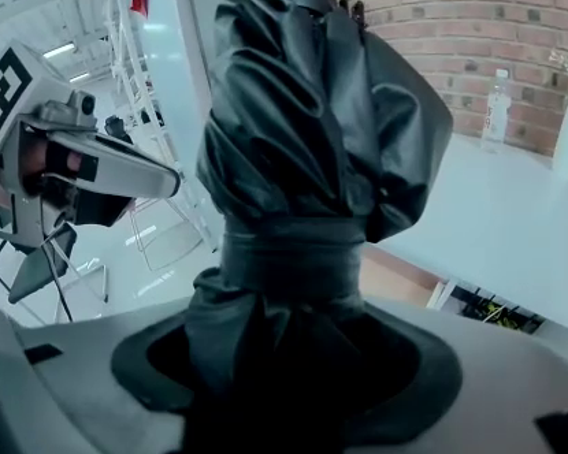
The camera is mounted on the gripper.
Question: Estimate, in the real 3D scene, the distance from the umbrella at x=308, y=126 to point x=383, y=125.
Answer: 3.9 cm

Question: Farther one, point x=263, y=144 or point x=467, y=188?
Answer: Point x=467, y=188

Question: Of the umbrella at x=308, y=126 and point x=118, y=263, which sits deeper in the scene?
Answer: Point x=118, y=263

